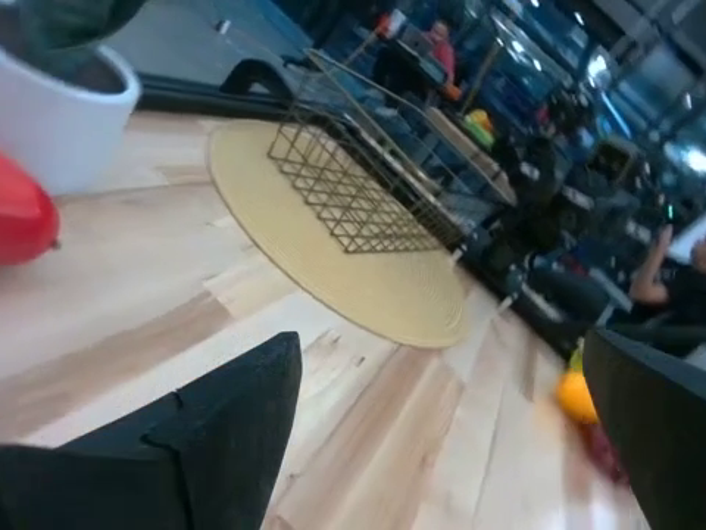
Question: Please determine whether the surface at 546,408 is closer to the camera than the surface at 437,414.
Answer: No.

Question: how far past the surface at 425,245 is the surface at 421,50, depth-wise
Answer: I'd say 144.1 inches.

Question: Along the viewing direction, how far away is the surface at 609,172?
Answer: 21.4 inches from the camera.

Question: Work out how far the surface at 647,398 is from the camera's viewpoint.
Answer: I'd say 3.0 inches.

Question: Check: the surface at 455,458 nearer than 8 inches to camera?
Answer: No.

